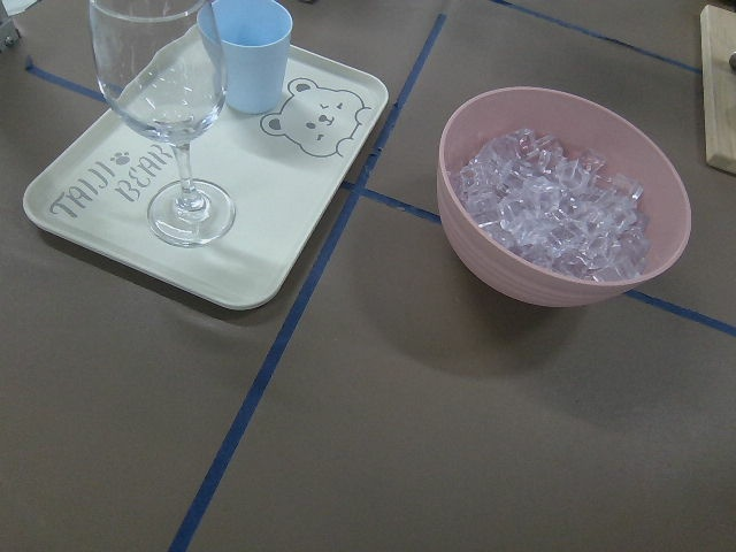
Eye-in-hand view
nearer item, the point at (373, 119) vs the point at (419, 300): the point at (419, 300)
the point at (468, 64)/the point at (190, 196) farther from lens: the point at (468, 64)
the point at (294, 130) z distance from camera: 20.6 in
the point at (715, 301) z-depth: 19.3 in
the point at (70, 161) distance from viewpoint: 18.0 in
the point at (373, 119) / the point at (715, 301) distance: 14.4 in
